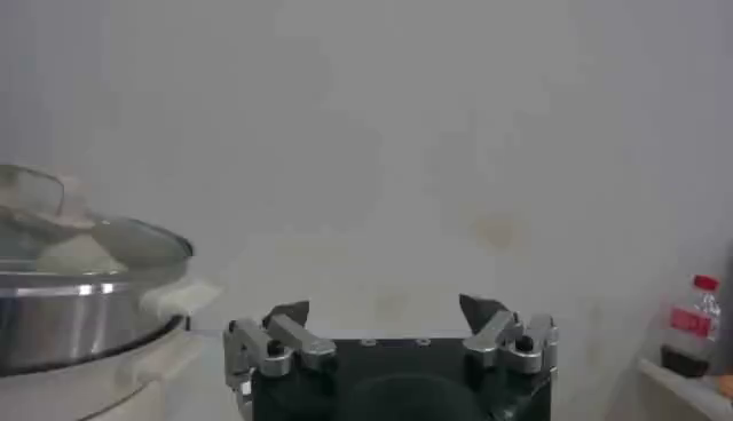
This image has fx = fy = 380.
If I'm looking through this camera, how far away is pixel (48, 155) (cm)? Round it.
Relative to the camera, pixel (48, 155) sits at a depth of 69 cm.
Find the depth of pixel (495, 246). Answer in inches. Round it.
Pixel (495, 246) is at a depth of 26 in.
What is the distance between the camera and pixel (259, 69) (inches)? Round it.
Pixel (259, 69) lies at roughly 26 in from the camera.
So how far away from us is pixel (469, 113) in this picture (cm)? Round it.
From the viewpoint of this photo, pixel (469, 113) is 64 cm away.
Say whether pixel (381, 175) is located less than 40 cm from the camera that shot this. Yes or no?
no
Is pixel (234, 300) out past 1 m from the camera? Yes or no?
no
